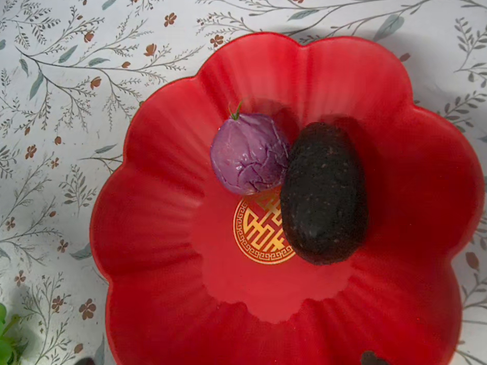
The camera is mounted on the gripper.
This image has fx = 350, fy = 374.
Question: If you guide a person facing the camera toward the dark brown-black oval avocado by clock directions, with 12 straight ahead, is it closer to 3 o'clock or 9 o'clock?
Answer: 9 o'clock

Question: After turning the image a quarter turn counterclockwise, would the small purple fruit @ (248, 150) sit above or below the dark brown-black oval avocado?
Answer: Below

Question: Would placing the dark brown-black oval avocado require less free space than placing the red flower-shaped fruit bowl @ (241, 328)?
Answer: Yes

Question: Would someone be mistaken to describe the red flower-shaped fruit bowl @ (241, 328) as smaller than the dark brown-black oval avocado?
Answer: Yes

